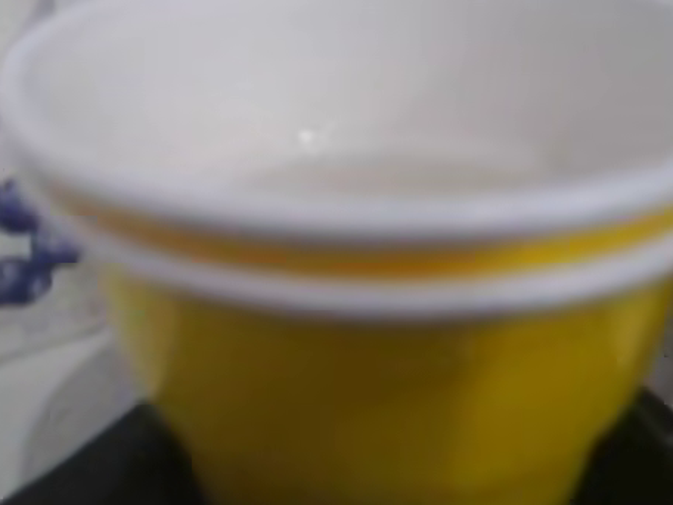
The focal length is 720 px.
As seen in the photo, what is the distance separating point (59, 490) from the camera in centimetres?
7.8

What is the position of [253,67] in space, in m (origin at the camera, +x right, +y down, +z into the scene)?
(-0.011, -0.024, 0.094)

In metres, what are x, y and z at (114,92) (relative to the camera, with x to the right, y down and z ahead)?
(-0.024, -0.017, 0.079)

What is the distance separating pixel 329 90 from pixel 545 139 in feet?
0.098

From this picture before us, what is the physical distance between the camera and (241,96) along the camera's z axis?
9.3 centimetres

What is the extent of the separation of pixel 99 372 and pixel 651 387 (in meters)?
0.110

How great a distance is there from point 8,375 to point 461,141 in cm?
10.8

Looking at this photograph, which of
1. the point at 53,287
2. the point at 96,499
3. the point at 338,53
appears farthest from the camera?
the point at 53,287

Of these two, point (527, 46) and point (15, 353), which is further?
point (15, 353)

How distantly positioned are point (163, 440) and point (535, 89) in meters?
0.064

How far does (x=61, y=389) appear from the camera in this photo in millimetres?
151

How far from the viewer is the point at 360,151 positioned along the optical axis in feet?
0.330

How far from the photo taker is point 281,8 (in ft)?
0.306

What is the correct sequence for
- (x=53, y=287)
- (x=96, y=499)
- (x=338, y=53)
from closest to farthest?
(x=96, y=499) → (x=338, y=53) → (x=53, y=287)

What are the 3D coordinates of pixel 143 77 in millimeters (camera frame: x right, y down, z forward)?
(-22, -20, 82)

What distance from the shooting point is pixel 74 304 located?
158 millimetres

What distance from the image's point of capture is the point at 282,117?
3.83 inches

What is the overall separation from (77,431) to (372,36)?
9.2 cm

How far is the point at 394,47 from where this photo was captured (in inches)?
3.88

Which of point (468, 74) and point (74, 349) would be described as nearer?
point (468, 74)

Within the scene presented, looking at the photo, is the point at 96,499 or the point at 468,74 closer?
the point at 96,499

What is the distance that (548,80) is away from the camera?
93mm

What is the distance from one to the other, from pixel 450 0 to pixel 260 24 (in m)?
0.026
